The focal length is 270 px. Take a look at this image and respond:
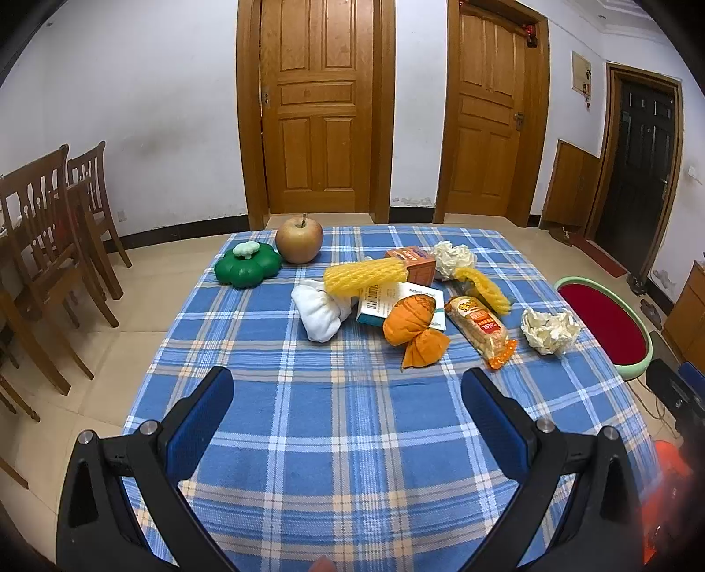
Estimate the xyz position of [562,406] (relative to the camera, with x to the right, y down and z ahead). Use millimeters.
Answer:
(206, 113, 183)

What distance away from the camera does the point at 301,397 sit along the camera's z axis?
0.696 ft

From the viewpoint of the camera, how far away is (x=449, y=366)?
0.237 m

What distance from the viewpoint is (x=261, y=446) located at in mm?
172

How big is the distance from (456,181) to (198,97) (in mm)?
1990

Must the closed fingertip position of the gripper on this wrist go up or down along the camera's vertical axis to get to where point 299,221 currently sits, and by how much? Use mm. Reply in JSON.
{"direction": "up", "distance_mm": 133}

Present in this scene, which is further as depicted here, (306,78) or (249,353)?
(306,78)

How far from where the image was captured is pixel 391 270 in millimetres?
244

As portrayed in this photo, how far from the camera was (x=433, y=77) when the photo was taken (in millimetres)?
1268

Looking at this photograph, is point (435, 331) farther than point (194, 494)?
Yes

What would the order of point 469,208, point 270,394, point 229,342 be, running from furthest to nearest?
point 469,208 > point 229,342 > point 270,394

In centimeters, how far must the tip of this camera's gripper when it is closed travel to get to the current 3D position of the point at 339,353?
12.5

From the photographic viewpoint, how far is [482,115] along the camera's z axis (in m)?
1.607

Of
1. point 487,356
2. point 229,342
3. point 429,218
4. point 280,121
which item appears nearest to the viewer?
point 487,356

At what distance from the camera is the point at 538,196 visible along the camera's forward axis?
6.107 feet

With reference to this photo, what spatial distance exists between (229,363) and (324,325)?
0.100 metres

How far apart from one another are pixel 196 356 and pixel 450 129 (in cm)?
191.6

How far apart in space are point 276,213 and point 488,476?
2.115 m

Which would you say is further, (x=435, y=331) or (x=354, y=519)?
(x=435, y=331)

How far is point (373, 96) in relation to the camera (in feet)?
4.806

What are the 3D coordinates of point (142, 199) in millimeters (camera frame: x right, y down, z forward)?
(-1531, -675, 1481)

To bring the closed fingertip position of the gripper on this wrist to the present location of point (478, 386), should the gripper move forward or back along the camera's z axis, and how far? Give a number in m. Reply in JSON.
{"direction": "back", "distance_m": 0.040}

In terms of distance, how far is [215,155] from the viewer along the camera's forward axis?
56.36 inches

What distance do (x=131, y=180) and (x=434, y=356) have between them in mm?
2196

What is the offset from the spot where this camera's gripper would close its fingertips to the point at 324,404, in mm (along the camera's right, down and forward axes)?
(-20, 58, 76)

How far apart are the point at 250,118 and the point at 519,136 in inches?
83.50

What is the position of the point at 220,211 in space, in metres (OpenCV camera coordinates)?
(-0.894, -0.550, 1.678)
